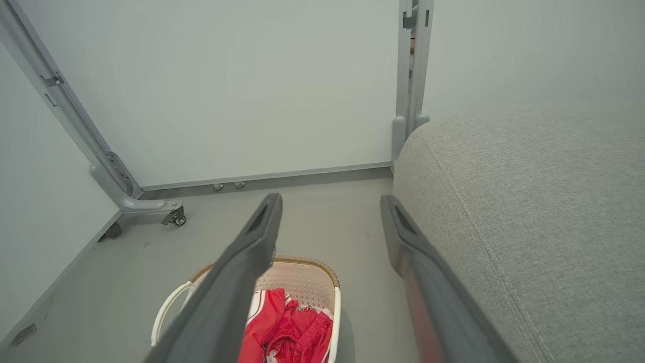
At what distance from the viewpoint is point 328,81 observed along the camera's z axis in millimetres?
660

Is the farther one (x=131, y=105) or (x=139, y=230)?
(x=139, y=230)

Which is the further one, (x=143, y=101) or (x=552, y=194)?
(x=143, y=101)

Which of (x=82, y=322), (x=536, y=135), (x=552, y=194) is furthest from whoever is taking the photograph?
(x=82, y=322)

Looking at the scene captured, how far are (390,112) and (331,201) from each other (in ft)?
1.055

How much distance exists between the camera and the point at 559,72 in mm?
622

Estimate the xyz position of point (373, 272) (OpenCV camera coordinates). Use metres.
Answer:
(0.118, 0.214, 0.572)

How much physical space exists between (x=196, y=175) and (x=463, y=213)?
2.703 feet

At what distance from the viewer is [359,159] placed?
801mm

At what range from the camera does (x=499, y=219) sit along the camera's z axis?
0.246 metres

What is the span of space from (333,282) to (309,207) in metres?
0.382

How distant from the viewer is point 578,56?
59.7 cm

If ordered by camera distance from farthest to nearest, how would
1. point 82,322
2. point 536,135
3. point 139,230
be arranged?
point 139,230, point 82,322, point 536,135

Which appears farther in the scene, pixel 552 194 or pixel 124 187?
pixel 124 187

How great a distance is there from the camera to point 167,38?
0.598 meters

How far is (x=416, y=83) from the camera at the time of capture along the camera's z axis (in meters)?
0.657

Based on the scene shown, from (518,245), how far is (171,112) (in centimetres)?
83.6

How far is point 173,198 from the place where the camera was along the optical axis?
92.5 cm

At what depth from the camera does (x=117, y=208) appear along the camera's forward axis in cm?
75.7

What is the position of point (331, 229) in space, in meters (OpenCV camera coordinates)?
(0.025, 0.138, 0.696)

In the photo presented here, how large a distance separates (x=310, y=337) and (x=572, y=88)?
35.68 inches

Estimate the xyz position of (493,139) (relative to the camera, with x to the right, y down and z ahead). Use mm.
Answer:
(239, -57, 340)

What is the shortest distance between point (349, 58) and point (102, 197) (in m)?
0.818
